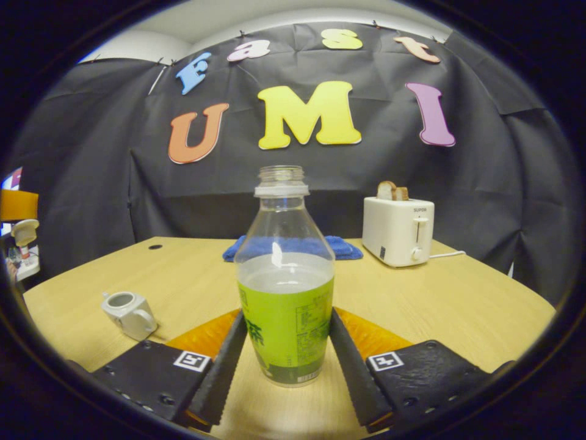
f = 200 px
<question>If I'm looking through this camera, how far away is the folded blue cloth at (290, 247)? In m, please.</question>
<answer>The depth is 0.108 m.</answer>
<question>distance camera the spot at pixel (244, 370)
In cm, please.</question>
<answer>Roughly 13.7 cm from the viewpoint.</answer>
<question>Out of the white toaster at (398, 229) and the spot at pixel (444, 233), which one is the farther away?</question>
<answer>The spot at pixel (444, 233) is more distant.</answer>
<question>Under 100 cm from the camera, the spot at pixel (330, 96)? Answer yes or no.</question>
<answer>yes</answer>
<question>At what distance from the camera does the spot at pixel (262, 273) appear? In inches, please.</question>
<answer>Somewhere near 4.1 in.</answer>
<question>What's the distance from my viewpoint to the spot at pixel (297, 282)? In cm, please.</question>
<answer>The spot at pixel (297, 282) sits about 10.0 cm away.</answer>
